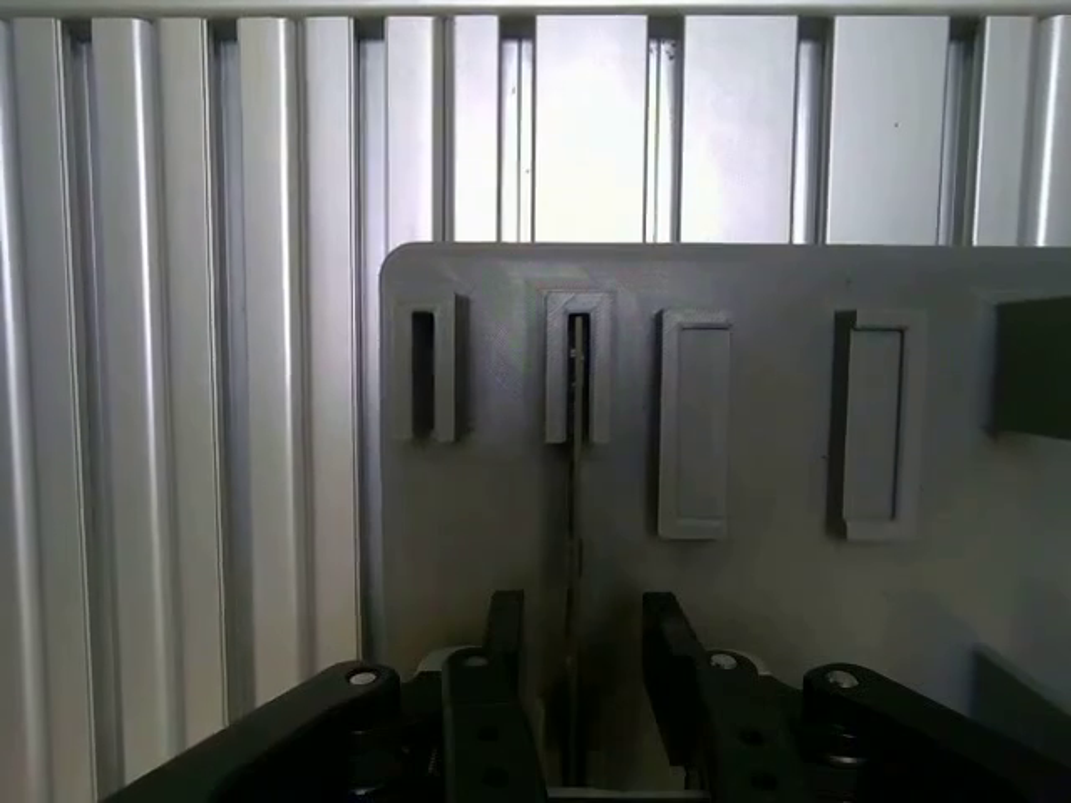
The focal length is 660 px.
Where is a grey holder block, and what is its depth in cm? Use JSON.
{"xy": [693, 393], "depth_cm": 16.5}
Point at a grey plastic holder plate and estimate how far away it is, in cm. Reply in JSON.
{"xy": [790, 397], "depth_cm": 17.2}
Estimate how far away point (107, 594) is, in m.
0.191
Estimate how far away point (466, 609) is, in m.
0.179
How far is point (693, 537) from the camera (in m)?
0.168
